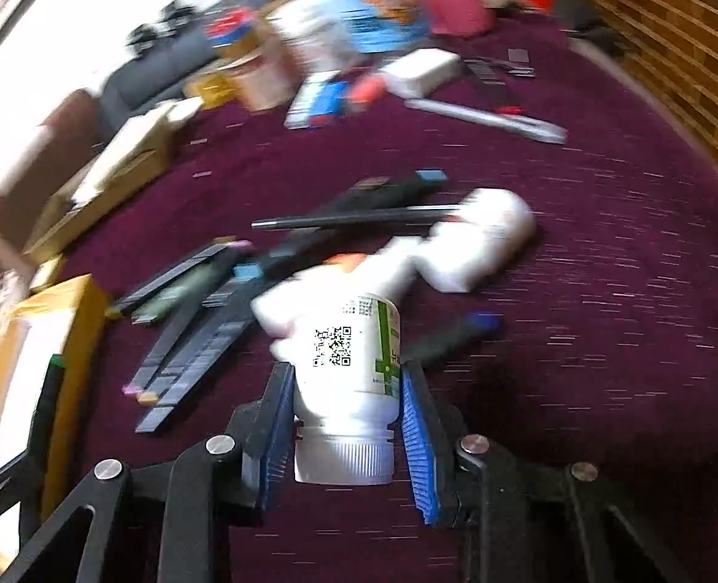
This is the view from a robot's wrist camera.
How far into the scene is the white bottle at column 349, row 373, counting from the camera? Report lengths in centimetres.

Depth: 10.6cm.

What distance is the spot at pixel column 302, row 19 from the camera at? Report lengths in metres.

It's about 0.355m away.

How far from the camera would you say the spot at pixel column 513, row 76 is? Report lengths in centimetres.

29.5cm from the camera.

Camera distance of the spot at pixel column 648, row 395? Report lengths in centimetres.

Maybe 13.9cm.

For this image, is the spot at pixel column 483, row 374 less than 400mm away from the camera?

Yep

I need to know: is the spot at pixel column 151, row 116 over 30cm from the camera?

Yep

